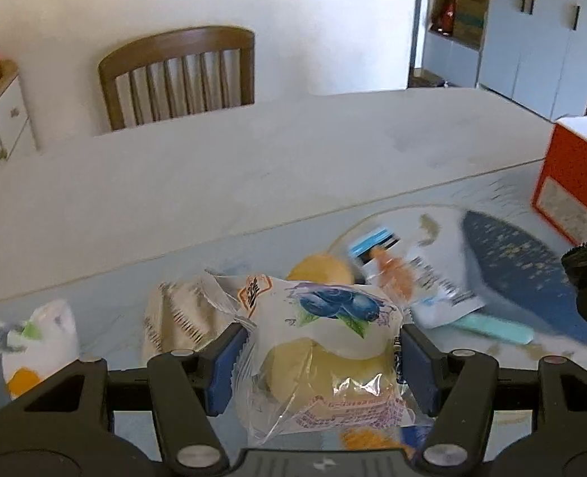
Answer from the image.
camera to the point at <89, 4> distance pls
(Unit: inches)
36.3 in

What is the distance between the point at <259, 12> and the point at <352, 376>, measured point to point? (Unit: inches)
48.3 in

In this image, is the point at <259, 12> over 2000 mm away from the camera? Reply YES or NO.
NO

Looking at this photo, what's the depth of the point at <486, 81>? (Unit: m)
2.438 m

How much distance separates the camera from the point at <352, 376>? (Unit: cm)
13.5 cm

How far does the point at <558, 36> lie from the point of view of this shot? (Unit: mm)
1787 mm

